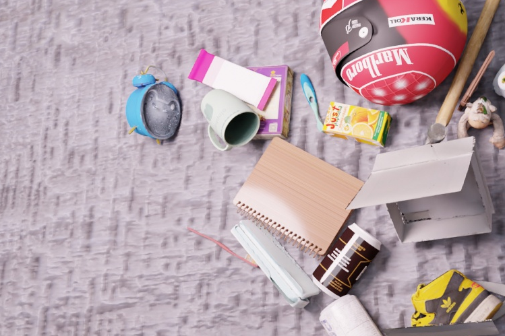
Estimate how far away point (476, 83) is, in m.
1.065
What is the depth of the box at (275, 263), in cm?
116.3
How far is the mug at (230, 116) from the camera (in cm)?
120.8
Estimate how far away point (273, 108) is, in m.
1.237
